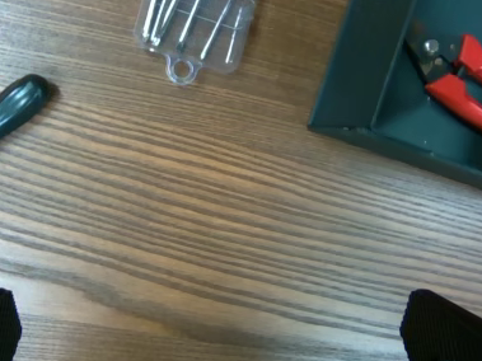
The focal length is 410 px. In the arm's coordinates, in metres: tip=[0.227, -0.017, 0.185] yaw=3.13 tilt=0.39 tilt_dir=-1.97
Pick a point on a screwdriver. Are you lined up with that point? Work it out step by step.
Screwdriver: pixel (19, 102)
Going straight down, the gripper lands at: (168, 184)
Offset right in the image ≈ -0.092 m
Offset up in the image ≈ 0.054 m
Image right, in the arm's axes = (cos(yaw), sin(yaw)) = (cos(3.13), sin(3.13)) = (-1.000, 0.012)
Image up, in the arm's axes = (-sin(yaw), cos(yaw)) = (-0.012, -1.000)
Move = offset right × image right + offset up × image up = -0.092 × (-1.000, 0.012) + 0.054 × (-0.012, -1.000) = (0.091, -0.055) m
New position = tip + move = (0.227, -0.017) + (0.091, -0.055) = (0.318, -0.072) m
Distance to move = √(0.091² + (-0.055)²) = 0.106 m
Lined up (within 0.02 m)? 0.106 ≥ 0.02, so no
